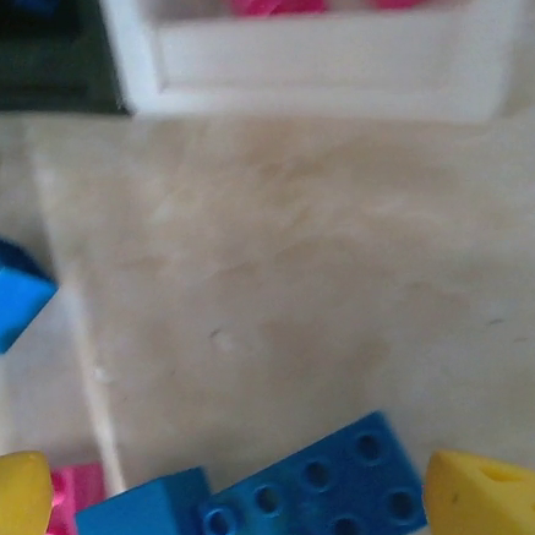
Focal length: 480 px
Q: Which sideways direction, as seen in the image, moves the gripper toward the long blue brick at pixel [321, 497]?
A: right
Q: which way would the blue block at pixel [143, 528] have to go, left or right, to be in the middle of the frame horizontally?
A: right
